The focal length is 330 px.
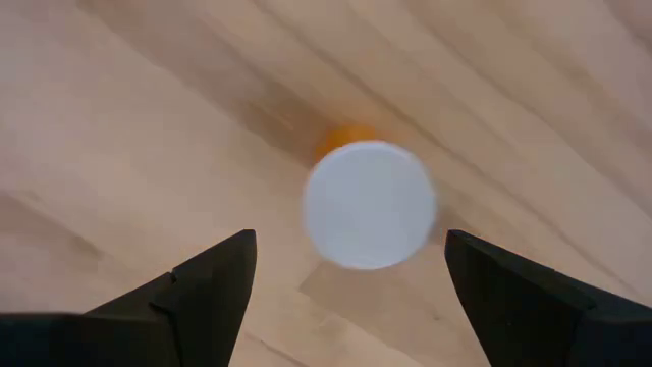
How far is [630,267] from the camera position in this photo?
19.6 cm

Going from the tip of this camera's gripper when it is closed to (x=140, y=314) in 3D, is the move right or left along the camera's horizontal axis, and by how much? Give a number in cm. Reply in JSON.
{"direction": "left", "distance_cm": 4.2}

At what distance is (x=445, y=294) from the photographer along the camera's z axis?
7.93 inches

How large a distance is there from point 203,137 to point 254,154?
1.08 inches

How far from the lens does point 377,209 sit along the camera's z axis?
0.364ft

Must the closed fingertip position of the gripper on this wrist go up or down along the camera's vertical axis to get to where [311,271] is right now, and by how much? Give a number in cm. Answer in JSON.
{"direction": "down", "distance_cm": 3.2}

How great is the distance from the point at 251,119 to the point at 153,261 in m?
0.104

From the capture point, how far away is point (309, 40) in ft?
0.511

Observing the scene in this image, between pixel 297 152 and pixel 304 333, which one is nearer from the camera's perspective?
pixel 297 152

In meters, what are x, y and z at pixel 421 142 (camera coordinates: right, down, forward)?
(0.051, -0.023, 0.172)

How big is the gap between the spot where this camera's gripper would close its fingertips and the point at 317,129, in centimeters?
7.7

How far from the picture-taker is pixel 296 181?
0.178m

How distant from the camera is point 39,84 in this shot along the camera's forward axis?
16.1 cm

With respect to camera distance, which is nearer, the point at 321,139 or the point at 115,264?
the point at 321,139

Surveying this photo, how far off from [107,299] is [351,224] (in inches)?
7.01

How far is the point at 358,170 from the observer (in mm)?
108

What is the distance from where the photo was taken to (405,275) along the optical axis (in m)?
0.197

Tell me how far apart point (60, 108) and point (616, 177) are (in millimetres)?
295

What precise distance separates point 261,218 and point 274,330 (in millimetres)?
78

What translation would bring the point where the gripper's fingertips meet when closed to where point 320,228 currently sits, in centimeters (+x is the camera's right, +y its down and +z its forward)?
(-1.2, -0.4, 0.5)

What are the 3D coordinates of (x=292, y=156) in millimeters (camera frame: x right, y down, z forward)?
(-16, -15, 174)

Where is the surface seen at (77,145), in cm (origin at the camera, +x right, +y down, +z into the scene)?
(-12.9, -2.1, 17.1)

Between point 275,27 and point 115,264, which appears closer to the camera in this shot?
point 275,27

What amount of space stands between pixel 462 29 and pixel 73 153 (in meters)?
0.206

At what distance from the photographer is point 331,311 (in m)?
0.205
